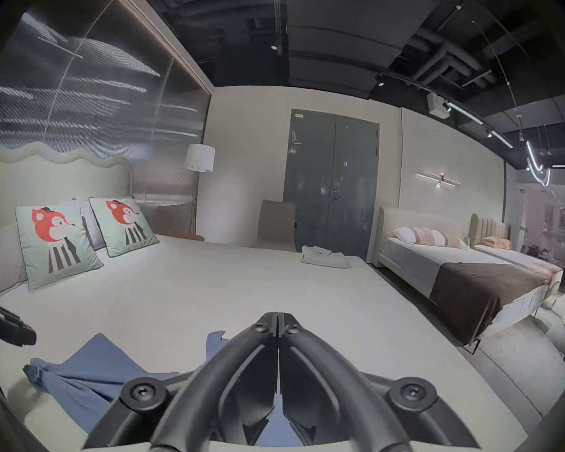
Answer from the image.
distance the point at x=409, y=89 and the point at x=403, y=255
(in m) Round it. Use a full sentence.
Measured in 3D, the distance from the point at x=409, y=89 to the point at x=403, y=255 is 3.2 m.
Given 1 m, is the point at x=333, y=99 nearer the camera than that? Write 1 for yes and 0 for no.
0
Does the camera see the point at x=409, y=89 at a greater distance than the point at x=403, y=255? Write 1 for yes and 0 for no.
1
